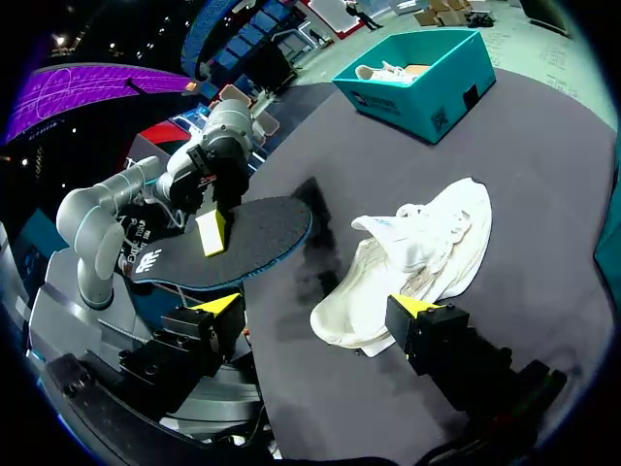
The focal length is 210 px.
> camera to pixel (290, 167) distance pls
Reply in plain English.
Looking through the camera, pixel (290, 167) is about 72.7 centimetres away.
> What distance separates pixel (172, 74) from the camera? Reply in plain English.
From where the picture was taken, pixel (172, 74) is about 440.0 centimetres away.
> Estimate the true distance between pixel (322, 306) and pixel (251, 185). Reply in plain English.
The Euclidean distance from pixel (322, 306) to pixel (251, 185) measures 81.1 centimetres.
> Depth reading at pixel (322, 306)? Reply in plain English.
The distance from the camera to pixel (322, 306) is 22.9 centimetres.
